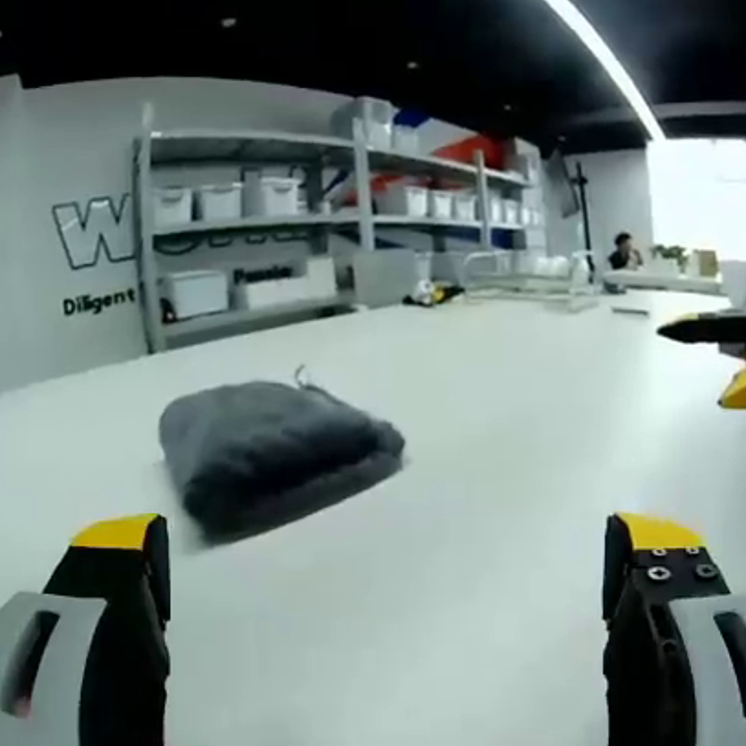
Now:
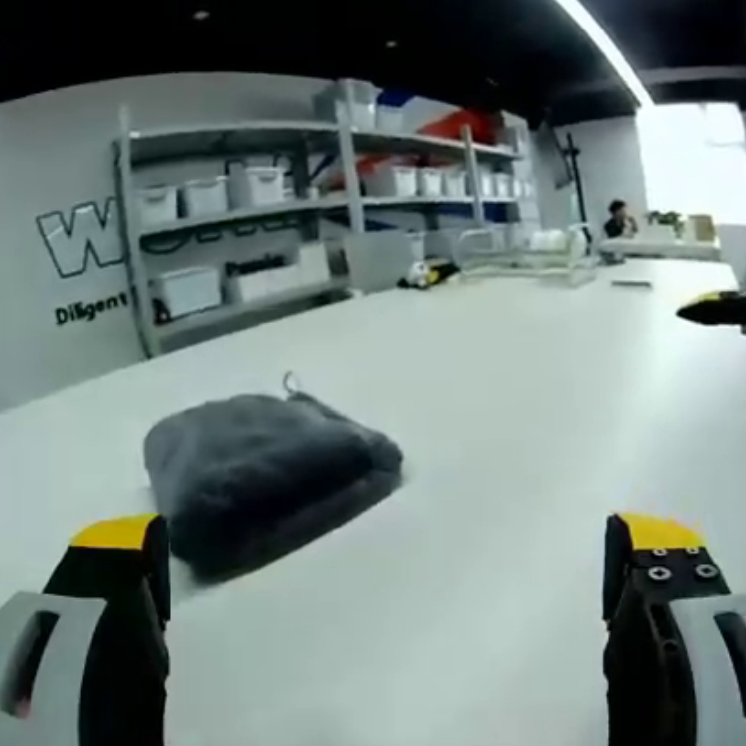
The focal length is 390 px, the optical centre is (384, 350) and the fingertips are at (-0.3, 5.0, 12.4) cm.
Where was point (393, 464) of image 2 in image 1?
[396, 448]
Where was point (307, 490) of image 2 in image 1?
[319, 461]
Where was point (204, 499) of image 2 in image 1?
[223, 461]
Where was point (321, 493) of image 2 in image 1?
[331, 467]
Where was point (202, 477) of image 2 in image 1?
[221, 444]
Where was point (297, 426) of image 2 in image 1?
[310, 408]
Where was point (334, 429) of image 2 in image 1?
[344, 413]
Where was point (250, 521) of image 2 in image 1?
[262, 489]
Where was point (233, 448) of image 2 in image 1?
[250, 422]
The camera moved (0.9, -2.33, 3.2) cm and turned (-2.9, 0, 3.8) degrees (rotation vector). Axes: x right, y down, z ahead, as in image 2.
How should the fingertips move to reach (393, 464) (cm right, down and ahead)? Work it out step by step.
Same point in image 1: (396, 448)
Lens distortion: small
Corrected for the turn = (396, 448) rotated by (2.9, 0, -3.8) degrees = (402, 426)
Shift in y = 426 - 464 = -38 px
Pixels from centre = 426 - 350 = 76 px
Depth = (focal length · move down - pixels from centre · move ahead) / shift = (390 · (-2.33) - 76 · 3.2) / (-38) = (-908.7 - 243.2) / (-38) = -1151.9 / (-38) = 30.3 cm
Right of the camera ≈ 0.7 cm
Down from the camera ≈ 9.1 cm
From the fingertips = (right, down, depth) - fingertips = (0.7, 9.1, 30.3) - (-0.3, 5.0, 12.4) = (1.0, 4.1, 17.9) cm
Would the fingertips close on that exact spot? no
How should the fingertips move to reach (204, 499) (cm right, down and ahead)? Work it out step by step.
Same point in image 1: (223, 461)
Lens distortion: too large to triangulate
Depth ≈ 21.5 cm
Right of the camera ≈ -11.4 cm
Down from the camera ≈ 9.4 cm
From the fingertips = (right, down, depth) - fingertips = (-11.4, 9.4, 21.5) - (-0.3, 5.0, 12.4) = (-11.1, 4.4, 9.1) cm
Would the fingertips close on that exact spot? no
